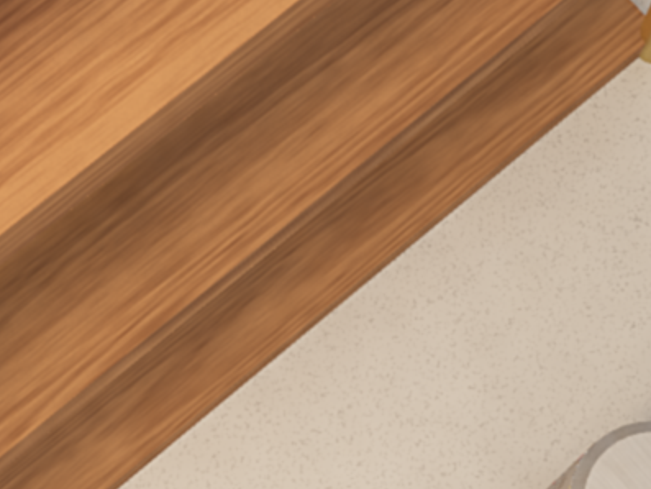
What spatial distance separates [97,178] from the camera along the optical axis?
1.218 ft

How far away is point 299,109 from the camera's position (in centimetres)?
53.3

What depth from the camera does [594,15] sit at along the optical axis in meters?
0.712

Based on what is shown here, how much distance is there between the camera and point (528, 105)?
0.703 metres

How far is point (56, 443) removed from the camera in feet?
2.208

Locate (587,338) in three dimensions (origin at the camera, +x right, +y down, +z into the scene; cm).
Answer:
(10.3, 3.7, 69.7)

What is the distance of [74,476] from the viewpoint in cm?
67.0

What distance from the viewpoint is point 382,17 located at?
1.772 feet

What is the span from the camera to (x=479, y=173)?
0.696 meters

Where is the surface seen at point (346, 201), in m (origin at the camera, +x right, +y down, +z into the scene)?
(0.008, -0.017, 0.694)

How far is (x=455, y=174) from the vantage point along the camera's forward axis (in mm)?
696
